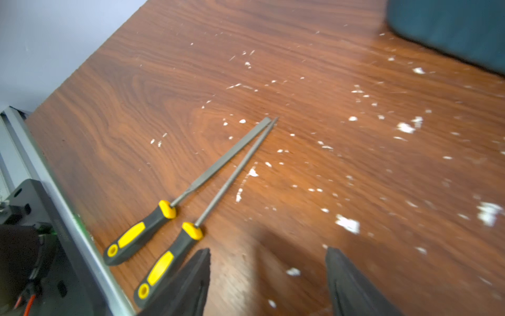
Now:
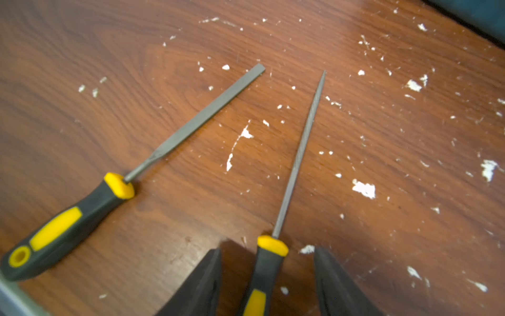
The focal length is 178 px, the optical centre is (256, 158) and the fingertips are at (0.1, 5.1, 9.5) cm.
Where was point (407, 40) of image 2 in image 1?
[402, 85]
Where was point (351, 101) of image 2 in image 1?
[341, 144]
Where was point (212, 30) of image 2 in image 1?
[235, 93]
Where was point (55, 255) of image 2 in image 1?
[129, 252]
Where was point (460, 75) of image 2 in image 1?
[459, 114]
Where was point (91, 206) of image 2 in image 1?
[151, 222]
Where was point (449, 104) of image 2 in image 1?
[443, 144]
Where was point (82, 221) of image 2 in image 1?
[145, 232]
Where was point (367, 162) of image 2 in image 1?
[352, 200]
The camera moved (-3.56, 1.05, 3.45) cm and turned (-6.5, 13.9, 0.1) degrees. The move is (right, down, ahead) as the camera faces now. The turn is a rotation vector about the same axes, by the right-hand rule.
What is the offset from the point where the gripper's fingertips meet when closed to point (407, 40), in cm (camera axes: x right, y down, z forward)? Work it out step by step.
In image 1: (402, 85)
Lens distortion: small
Corrected for the turn = (402, 85) rotated by (6.5, -13.9, -0.1) degrees = (346, 73)
Disparity in x = 346 - 407 = -61 px
Pixels from centre = 346 - 256 = 90 px
Depth = (focal length · move right - pixels from centre · move ahead) / disparity = (178 · (-3.56) - 90 · 3.45) / (-61) = (-633.68 - 310.5) / (-61) = -944.18 / (-61) = 15.5 cm
Right of the camera ≈ 13.3 cm
Down from the camera ≈ -9.6 cm
Offset = (right, down, depth) - fingertips = (13.3, -9.6, 15.5) - (0.1, 5.1, 9.5) = (13.2, -14.7, 6.0) cm
Between the fingers? no
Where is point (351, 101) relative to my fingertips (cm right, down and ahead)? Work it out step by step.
In image 1: (341, 144)
Lens distortion: small
Corrected for the turn = (341, 144) rotated by (6.5, -13.9, -0.1) degrees = (293, 125)
Disparity in x = 293 - 351 = -58 px
Pixels from centre = 293 - 256 = 37 px
Depth = (focal length · move right - pixels from centre · move ahead) / disparity = (178 · (-3.56) - 37 · 3.45) / (-58) = (-633.68 - 127.65) / (-58) = -761.33 / (-58) = 13.1 cm
Right of the camera ≈ 7.0 cm
Down from the camera ≈ -3.9 cm
Offset = (right, down, depth) - fingertips = (7.0, -3.9, 13.1) - (0.1, 5.1, 9.5) = (6.9, -9.0, 3.6) cm
Between the fingers? no
